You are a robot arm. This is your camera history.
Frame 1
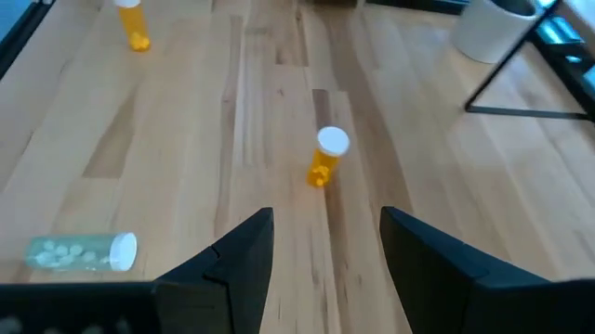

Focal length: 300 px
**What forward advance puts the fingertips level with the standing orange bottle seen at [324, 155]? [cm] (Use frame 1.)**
approx. 13.8 cm

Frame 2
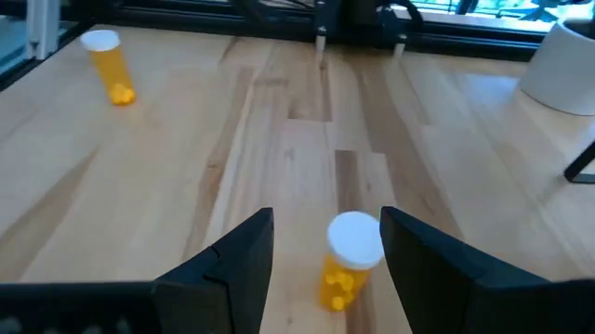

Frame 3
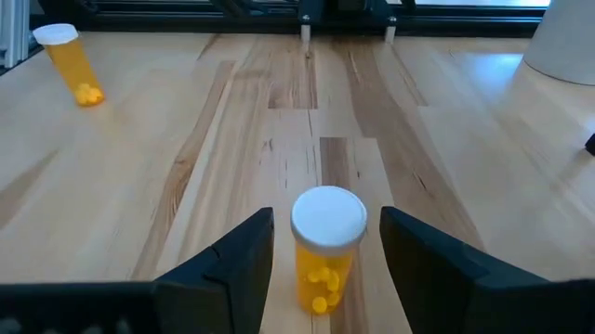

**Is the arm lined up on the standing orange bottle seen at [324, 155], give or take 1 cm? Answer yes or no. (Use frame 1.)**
no

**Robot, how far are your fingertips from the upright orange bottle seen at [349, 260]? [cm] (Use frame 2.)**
approx. 2.6 cm

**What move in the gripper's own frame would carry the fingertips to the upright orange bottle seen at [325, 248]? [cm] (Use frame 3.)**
left: 0.4 cm, down: 0.2 cm, back: 1.5 cm

